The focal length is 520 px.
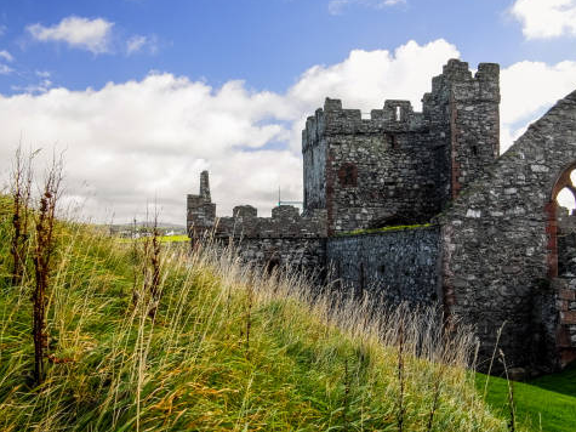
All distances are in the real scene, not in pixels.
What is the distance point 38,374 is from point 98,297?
1.61m

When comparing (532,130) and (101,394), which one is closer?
(101,394)

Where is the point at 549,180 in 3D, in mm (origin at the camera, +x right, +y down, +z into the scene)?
(6084, -831, 11834)

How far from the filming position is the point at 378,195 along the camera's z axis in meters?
20.7

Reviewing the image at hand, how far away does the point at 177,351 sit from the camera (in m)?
3.91

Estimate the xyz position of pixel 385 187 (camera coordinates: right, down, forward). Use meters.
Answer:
(3.90, -1.14, 20.76)

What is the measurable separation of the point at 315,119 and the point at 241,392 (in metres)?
19.1

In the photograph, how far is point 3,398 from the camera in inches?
127

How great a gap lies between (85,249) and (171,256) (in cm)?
101

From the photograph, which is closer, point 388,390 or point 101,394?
point 101,394

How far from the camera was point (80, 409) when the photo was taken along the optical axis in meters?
3.25

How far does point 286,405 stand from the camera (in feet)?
14.2

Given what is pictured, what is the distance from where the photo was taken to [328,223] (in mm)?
19948

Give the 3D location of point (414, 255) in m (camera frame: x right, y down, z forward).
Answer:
(3.15, 0.98, 12.83)

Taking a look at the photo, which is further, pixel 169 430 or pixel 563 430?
pixel 563 430

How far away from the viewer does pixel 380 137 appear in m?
20.9

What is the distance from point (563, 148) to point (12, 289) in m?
11.7

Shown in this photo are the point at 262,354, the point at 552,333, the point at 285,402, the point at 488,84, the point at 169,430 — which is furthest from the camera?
the point at 488,84

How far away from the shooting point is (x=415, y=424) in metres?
4.78

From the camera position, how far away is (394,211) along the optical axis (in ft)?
67.6

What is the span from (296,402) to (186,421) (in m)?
1.41

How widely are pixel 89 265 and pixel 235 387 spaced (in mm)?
2547

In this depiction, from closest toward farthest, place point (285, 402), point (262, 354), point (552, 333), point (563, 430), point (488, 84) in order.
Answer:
point (285, 402), point (262, 354), point (563, 430), point (552, 333), point (488, 84)
